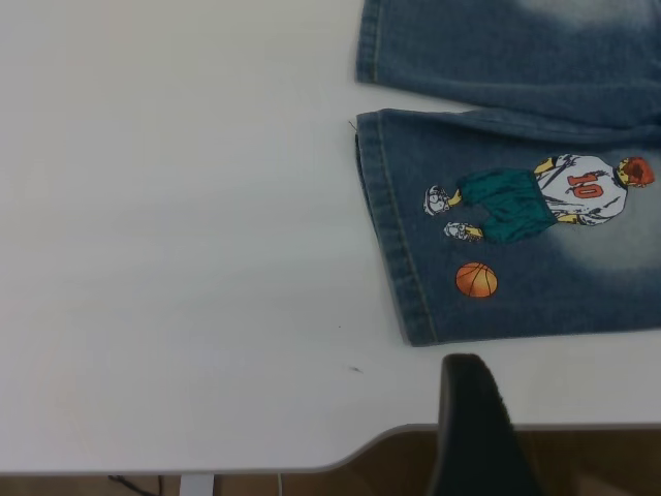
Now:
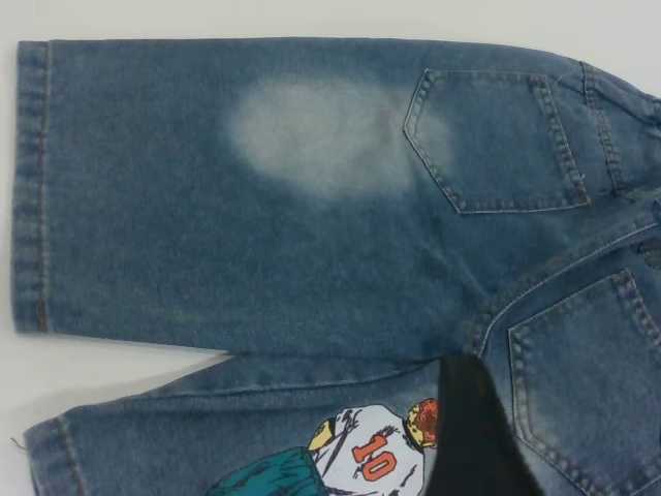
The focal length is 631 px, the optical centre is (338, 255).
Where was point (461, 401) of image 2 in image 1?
on the gripper
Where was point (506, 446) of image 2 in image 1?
on the gripper
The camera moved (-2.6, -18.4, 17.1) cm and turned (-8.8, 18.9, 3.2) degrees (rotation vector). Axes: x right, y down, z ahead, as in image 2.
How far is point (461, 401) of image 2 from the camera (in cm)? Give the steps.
In image 1: it moves with the camera, so can't triangulate
Depth by eye: about 10.5 cm
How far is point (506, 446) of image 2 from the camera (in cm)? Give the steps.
In image 1: it moves with the camera, so can't triangulate
Depth by eye: about 9.2 cm
